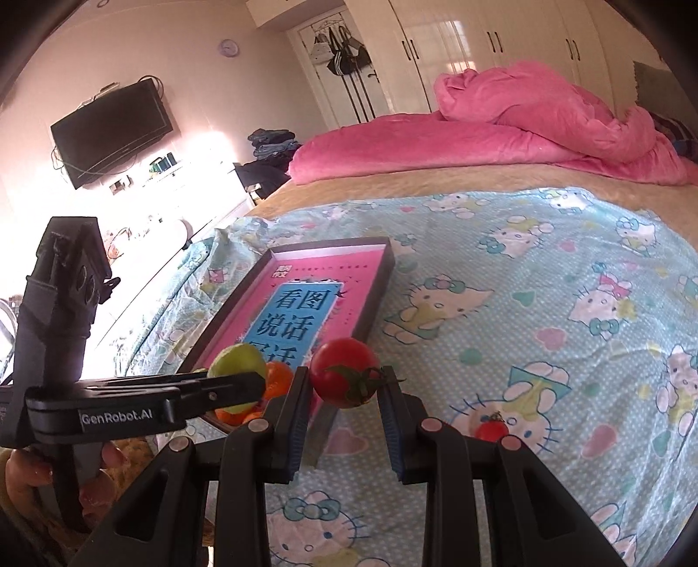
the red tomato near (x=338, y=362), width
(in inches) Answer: 1 inch.
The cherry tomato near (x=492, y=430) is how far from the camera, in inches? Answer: 6 inches.
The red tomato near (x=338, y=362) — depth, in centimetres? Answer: 10 centimetres.
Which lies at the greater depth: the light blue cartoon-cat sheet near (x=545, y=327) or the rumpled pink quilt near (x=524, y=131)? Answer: The rumpled pink quilt.
